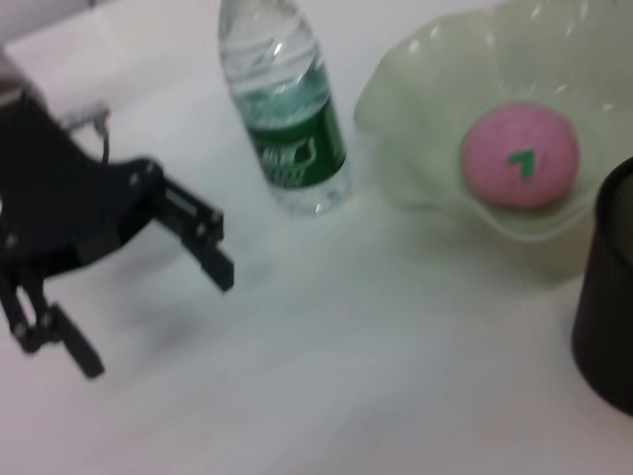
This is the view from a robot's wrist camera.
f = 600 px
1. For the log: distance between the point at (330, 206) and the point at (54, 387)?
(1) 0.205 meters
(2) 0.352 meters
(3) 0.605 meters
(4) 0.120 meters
(1) 0.205 meters
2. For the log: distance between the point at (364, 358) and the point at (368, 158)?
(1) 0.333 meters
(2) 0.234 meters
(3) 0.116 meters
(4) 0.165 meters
(4) 0.165 meters
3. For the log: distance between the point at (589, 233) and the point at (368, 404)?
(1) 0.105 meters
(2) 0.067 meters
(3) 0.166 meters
(3) 0.166 meters
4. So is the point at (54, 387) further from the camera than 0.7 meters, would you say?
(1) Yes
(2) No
(2) No
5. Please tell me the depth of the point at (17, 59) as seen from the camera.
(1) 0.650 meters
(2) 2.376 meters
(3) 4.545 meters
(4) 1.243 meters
(1) 0.650 meters
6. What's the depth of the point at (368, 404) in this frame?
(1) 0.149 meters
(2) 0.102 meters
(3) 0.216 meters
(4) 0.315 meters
(4) 0.315 meters
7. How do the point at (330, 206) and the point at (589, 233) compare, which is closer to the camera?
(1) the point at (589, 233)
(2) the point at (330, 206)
(1) the point at (589, 233)
